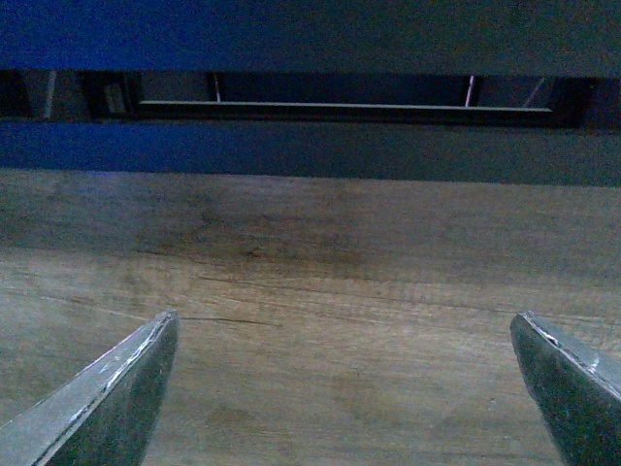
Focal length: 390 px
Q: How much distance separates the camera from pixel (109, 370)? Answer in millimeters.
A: About 74 mm.
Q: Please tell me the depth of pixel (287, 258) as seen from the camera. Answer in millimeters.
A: 254 mm or so.
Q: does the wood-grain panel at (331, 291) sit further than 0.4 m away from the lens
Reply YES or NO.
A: NO
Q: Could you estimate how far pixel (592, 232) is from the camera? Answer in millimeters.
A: It's 233 mm away.
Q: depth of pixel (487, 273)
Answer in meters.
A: 0.247 m or so.
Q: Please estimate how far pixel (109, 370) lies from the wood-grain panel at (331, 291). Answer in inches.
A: Just about 7.7 in.
